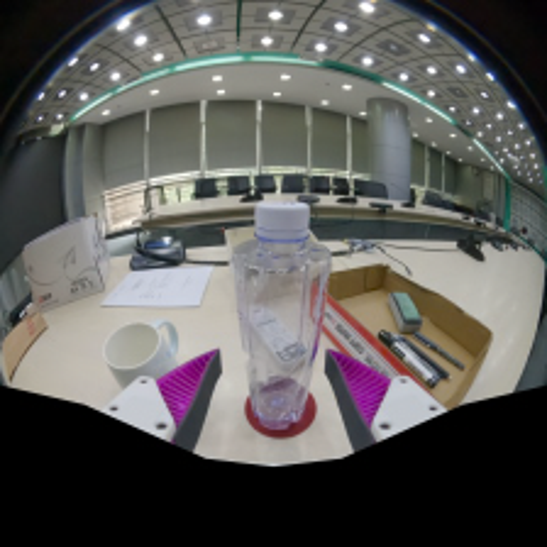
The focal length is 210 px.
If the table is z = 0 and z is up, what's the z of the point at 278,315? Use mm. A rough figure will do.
183 millimetres
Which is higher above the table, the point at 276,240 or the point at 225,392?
the point at 276,240
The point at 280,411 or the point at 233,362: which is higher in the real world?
the point at 280,411
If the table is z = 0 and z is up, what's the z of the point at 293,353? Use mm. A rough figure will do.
148 millimetres
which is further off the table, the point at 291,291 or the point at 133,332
the point at 291,291
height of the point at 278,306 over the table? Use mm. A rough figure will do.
189 millimetres
